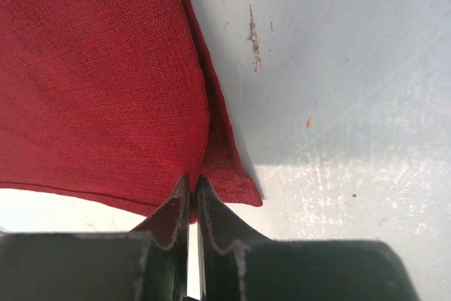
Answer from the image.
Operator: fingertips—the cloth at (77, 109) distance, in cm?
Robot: ~8.9 centimetres
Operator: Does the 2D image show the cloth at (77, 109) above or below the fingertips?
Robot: above
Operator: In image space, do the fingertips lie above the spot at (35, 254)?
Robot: yes
